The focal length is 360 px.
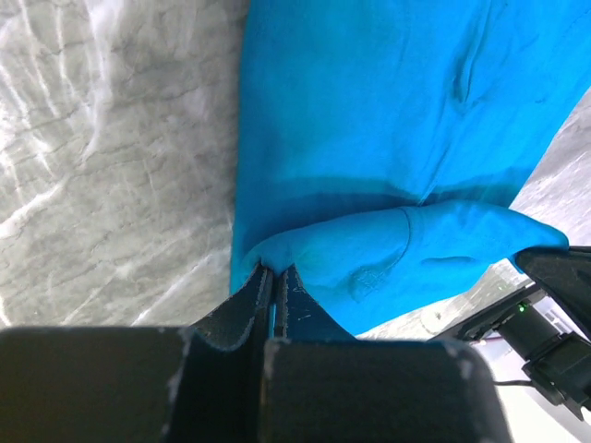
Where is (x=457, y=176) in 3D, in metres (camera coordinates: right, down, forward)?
(0.093, -0.027, 0.205)

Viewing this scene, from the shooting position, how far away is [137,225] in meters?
0.134

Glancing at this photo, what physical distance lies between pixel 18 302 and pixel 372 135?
0.152m

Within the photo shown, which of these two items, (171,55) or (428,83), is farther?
(428,83)

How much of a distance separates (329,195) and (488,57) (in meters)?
0.089

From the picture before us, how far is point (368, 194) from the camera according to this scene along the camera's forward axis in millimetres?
177

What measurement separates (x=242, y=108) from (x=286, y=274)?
5.7cm

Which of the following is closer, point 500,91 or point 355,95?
point 355,95

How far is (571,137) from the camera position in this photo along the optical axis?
0.837 feet

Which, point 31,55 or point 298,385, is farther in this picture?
point 31,55

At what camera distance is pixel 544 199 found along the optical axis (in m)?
0.316

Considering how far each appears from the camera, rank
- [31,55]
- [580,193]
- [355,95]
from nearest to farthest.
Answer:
1. [31,55]
2. [355,95]
3. [580,193]

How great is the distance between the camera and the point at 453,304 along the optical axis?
40.1 cm

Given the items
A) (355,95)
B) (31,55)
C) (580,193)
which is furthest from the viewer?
(580,193)

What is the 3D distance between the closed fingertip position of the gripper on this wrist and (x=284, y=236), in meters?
0.014

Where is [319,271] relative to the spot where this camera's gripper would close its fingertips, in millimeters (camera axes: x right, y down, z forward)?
(18, 5, 25)

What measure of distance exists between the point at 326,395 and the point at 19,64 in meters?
0.103

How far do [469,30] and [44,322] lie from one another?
8.03 inches

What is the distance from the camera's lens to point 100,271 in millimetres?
140

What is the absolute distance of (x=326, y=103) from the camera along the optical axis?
132mm

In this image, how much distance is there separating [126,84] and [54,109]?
20mm

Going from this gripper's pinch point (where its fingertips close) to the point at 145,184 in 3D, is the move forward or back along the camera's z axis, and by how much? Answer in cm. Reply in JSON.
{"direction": "back", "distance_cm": 2.6}

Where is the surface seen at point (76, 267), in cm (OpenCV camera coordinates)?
(-8.1, 1.6, 13.3)

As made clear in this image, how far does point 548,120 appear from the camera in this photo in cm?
21.5

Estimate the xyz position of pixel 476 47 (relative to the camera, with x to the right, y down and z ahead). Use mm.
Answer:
(74, -72, 145)

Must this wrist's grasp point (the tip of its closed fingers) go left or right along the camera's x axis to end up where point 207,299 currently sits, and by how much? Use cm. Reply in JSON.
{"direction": "left", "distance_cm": 3.8}

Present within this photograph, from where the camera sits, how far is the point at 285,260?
5.53 inches
